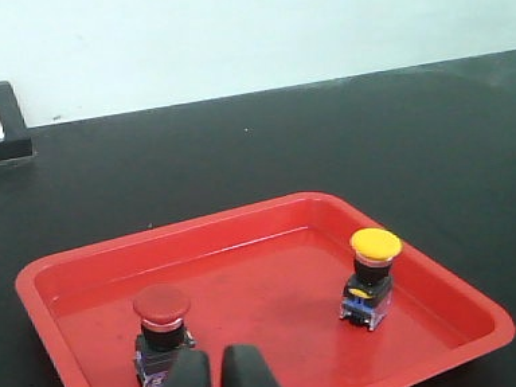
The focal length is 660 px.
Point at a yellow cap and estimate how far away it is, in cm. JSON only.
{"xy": [376, 245], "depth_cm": 51.4}
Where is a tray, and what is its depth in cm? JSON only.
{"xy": [264, 268], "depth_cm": 61.6}
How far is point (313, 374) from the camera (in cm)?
49.5
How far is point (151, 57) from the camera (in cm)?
93.0
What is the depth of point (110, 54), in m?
0.90
